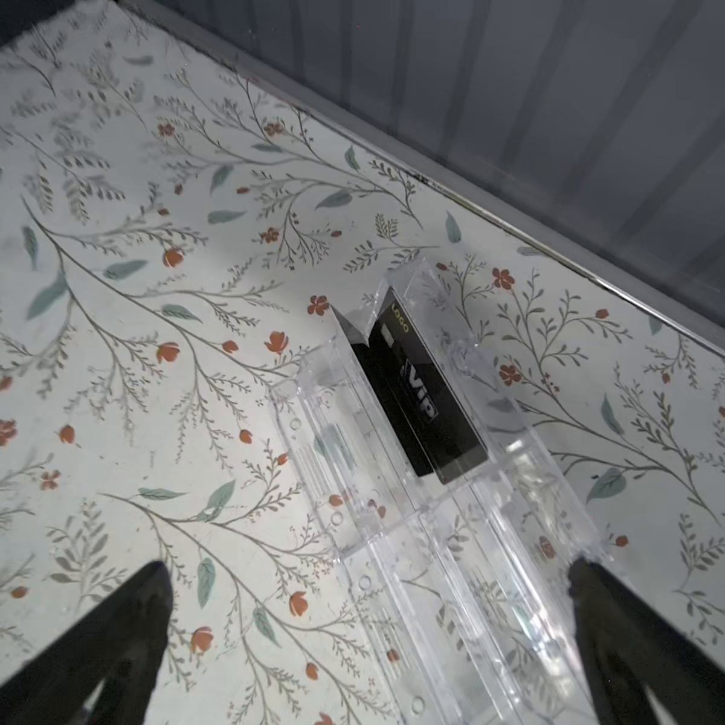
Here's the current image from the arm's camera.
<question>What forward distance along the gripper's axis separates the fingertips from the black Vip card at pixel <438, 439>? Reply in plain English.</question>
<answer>9.4 cm from the fingertips.</answer>
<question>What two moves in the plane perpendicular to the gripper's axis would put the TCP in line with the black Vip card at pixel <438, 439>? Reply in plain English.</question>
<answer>You'd move 2.7 cm to the right and 3.1 cm down.</answer>
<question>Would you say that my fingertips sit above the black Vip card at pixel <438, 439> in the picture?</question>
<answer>No.</answer>
